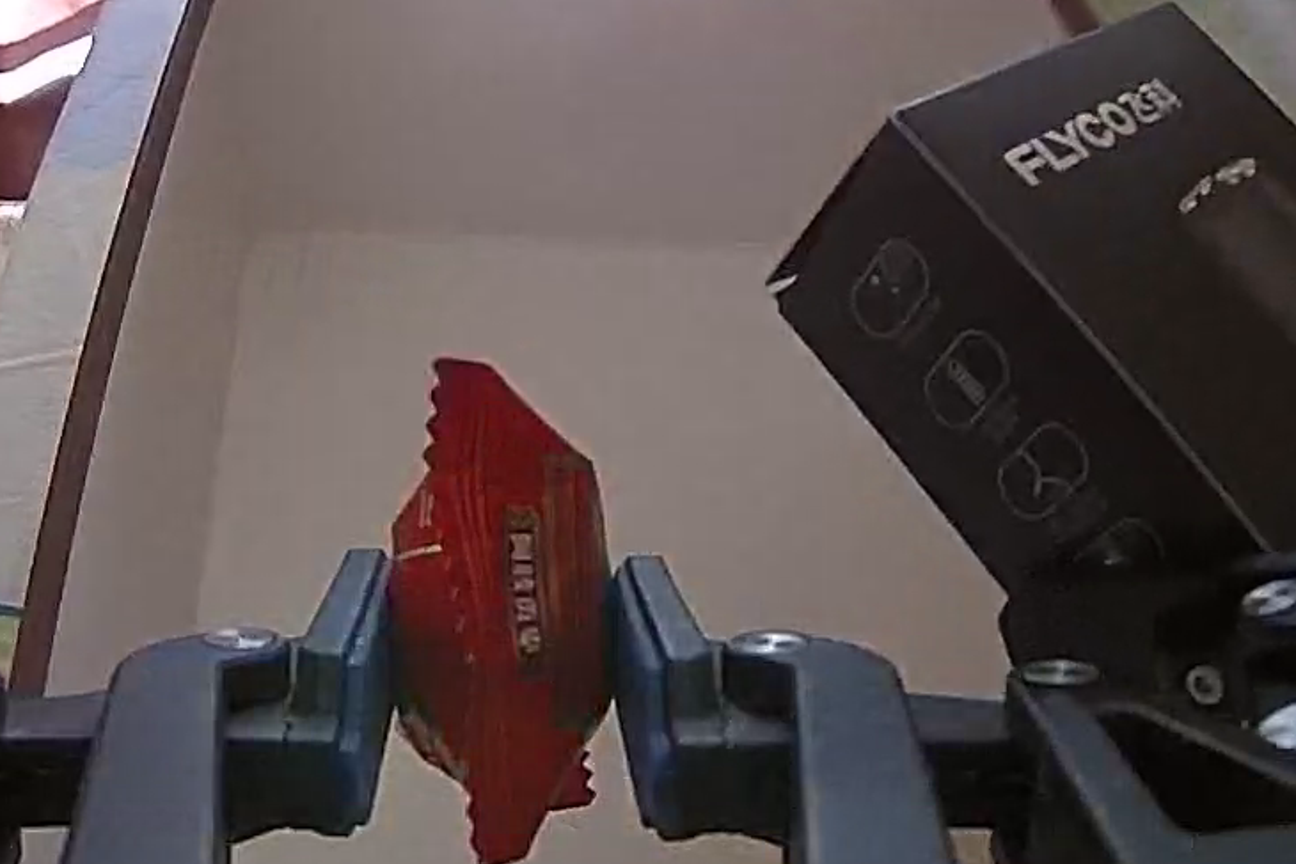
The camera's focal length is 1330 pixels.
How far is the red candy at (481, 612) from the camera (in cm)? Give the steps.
Actual size ≈ 2.0 cm
Endpoints: (393, 614), (602, 611)
Apparent size = sqrt((602 - 393)^2 + (614 - 611)^2) = 209 px
Distance = focal length * actual size / apparent size = 1330 * 2.0 / 209 = 12.7 cm
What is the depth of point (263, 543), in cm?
34.2
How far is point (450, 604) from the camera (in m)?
0.118
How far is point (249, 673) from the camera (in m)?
0.098
